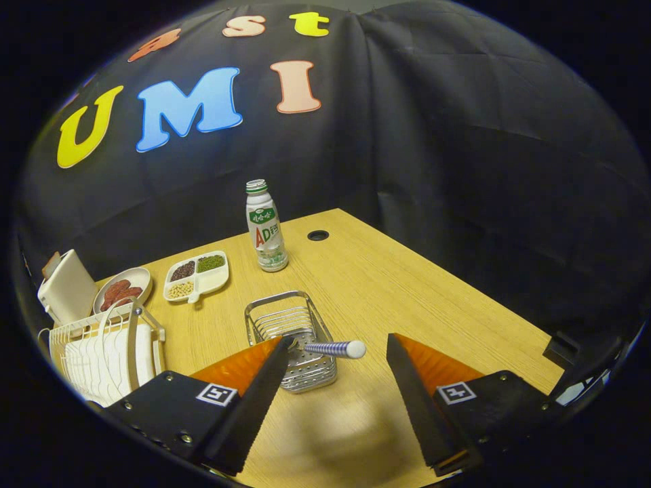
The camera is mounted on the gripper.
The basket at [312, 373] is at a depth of 17.9 cm.
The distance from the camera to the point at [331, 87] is 64.4 cm.
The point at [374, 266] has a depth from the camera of 39.7 cm.
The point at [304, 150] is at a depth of 71.5 cm.
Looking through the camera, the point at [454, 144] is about 53.3 cm away.
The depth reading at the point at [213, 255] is 47.6 cm.
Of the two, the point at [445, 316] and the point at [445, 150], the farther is the point at [445, 150].
